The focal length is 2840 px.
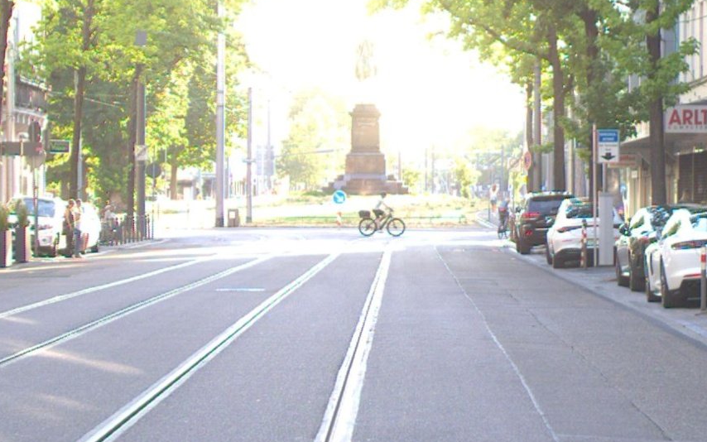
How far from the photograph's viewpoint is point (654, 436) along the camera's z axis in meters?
18.0

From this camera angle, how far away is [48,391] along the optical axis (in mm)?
21269

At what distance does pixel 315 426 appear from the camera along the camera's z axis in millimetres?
18486

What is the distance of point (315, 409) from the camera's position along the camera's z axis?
1995 cm

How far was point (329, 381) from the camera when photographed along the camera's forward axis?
895 inches

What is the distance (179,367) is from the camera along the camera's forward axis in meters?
24.7

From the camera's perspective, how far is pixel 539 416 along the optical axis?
19.2 m
